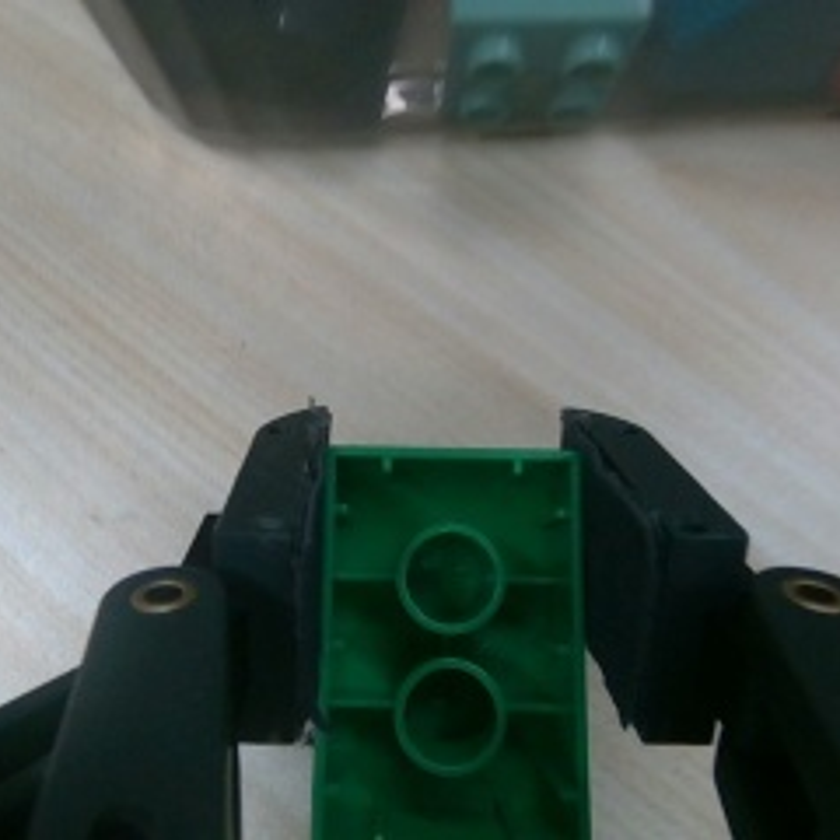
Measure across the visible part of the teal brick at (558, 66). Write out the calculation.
Physical size ≈ 2.9 cm
Edges: (449, 66), (624, 66)
Size in the image = 624 - 449 = 175 px
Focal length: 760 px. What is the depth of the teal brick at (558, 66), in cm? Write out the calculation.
Depth = focal length * physical size / size in the image = 760 * 2.9 / 175 = 12.6 cm
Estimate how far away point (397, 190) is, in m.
0.15
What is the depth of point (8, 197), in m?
0.15
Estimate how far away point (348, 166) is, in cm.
15.3
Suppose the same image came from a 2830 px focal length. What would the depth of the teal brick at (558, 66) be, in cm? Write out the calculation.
Depth = focal length * physical size / size in the image = 2830 * 2.9 / 175 = 46.9 cm
